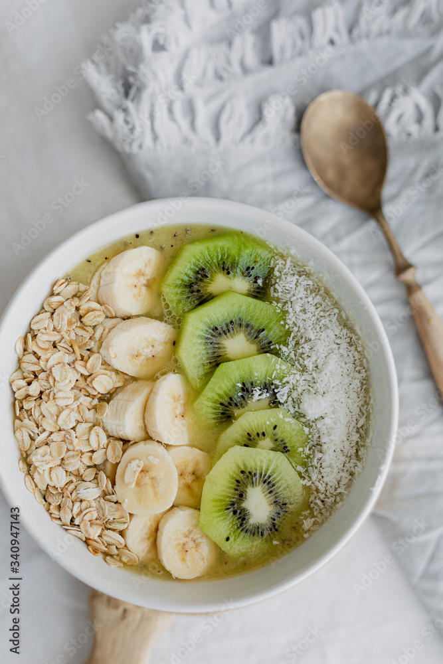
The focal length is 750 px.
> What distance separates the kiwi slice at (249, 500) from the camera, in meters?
Roughly 0.296 meters
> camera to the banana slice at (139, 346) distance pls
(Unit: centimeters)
Roughly 30.1 centimeters
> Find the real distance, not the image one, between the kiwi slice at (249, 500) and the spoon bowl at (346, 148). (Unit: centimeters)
Roughly 16.4 centimeters
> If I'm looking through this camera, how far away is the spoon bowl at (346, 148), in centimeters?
Roughly 34.3 centimeters
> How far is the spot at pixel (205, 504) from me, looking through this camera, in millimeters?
Roughly 292 millimeters
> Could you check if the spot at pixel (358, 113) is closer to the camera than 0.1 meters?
No
